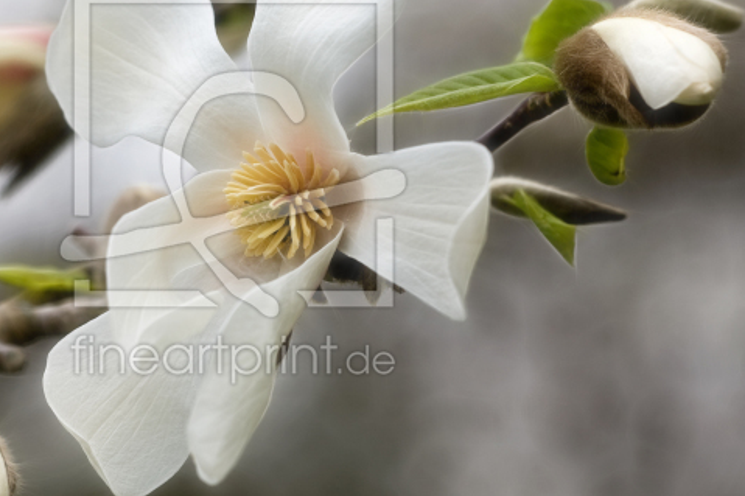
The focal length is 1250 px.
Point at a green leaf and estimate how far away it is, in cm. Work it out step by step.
Pixel: (475, 89)
Edge pixels: (360, 122), (552, 72)
Apparent size = sqrt((552 - 360)^2 + (122 - 72)^2) = 198 px
Physical size: about 2.7 cm
Distance = focal length * physical size / apparent size = 1250 * 2.7 / 198 = 17.0 cm
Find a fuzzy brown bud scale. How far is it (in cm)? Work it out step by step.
Pixel: (618, 80)
Edge pixels: (554, 70), (724, 72)
Apparent size = sqrt((724 - 554)^2 + (72 - 70)^2) = 170 px
Physical size: about 2.2 cm
Distance = focal length * physical size / apparent size = 1250 * 2.2 / 170 = 16.2 cm
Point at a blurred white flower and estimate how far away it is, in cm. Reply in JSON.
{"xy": [249, 178], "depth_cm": 18.0}
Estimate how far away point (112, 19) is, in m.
0.176
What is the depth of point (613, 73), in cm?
15.9
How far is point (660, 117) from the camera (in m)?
0.158
